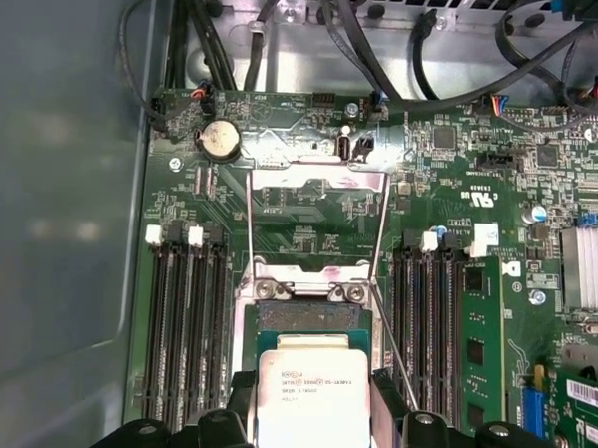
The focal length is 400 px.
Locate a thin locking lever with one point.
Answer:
(398,356)

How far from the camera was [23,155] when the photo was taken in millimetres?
117

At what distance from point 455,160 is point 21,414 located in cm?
22.1

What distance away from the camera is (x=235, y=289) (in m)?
0.201

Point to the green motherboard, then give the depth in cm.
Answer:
(492, 185), 21.8 cm

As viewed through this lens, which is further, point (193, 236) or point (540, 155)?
point (540, 155)

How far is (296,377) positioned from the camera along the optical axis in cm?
14.7

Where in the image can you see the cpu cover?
[316,175]

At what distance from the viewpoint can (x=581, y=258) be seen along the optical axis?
0.666 feet

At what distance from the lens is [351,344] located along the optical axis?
15.4 cm

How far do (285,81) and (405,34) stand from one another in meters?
0.080

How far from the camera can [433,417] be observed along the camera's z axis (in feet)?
0.358

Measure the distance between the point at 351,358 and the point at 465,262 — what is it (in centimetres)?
8.7

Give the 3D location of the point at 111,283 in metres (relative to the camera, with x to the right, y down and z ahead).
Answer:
(-0.087, 0.028, 0.182)

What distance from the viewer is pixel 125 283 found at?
7.69 inches

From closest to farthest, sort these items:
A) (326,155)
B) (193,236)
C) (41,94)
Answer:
(41,94), (193,236), (326,155)

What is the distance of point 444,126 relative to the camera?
8.75 inches

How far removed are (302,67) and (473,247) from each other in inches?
5.57

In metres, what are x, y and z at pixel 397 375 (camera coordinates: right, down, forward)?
(0.050, 0.076, 0.199)

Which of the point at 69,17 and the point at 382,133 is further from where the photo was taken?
the point at 382,133
